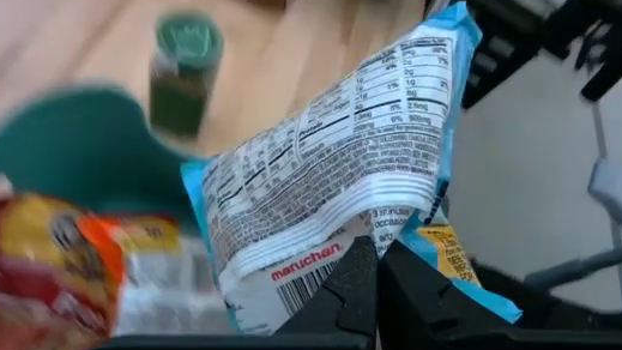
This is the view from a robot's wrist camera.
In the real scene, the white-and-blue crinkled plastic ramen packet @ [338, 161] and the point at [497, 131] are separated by 81 inches, point to point.
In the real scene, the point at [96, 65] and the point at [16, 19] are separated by 3 inches, point to point.
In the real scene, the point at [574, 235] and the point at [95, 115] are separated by 87 inches, point to point.
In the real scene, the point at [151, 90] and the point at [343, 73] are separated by 9 inches, point to point.
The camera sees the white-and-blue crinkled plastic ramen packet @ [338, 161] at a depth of 5 inches.
